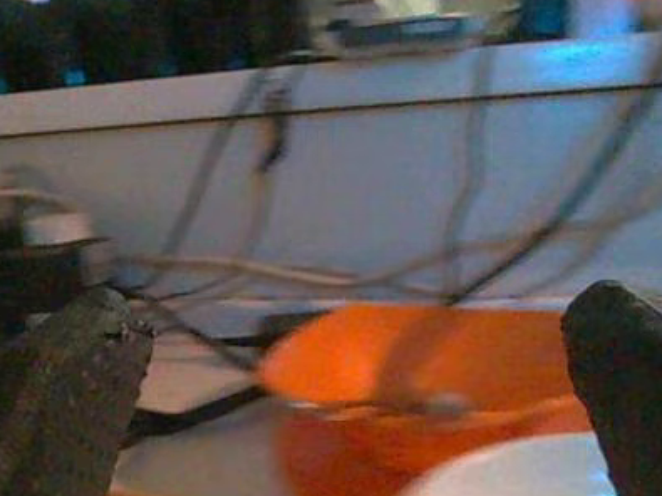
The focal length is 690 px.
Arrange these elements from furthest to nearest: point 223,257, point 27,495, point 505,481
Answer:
1. point 223,257
2. point 505,481
3. point 27,495

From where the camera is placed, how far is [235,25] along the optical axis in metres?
0.598

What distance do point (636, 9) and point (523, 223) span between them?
17.9 cm

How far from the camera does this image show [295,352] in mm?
408

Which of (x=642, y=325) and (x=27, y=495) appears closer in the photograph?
(x=27, y=495)

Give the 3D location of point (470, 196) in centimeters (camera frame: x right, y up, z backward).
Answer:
(10.6, 3.9, -52.9)

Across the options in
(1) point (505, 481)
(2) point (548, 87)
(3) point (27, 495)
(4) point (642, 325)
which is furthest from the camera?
(2) point (548, 87)

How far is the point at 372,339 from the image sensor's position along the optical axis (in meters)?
0.453

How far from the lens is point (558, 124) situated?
507 mm

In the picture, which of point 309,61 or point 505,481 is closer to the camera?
point 505,481

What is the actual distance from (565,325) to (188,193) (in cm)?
50.8

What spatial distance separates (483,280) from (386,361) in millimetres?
131

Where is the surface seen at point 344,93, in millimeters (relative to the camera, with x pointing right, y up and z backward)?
(9, 119, -529)

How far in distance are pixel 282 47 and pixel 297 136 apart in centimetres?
8.4

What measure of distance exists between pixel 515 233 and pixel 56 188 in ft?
1.336

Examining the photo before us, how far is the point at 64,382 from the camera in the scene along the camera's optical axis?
73 millimetres

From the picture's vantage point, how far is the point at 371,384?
1.423ft

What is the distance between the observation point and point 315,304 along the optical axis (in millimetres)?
563

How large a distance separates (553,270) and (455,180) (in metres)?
0.105

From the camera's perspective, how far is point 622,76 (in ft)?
1.596

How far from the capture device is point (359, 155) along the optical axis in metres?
0.545

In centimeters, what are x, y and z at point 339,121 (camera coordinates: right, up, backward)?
(0.6, 10.0, -54.3)
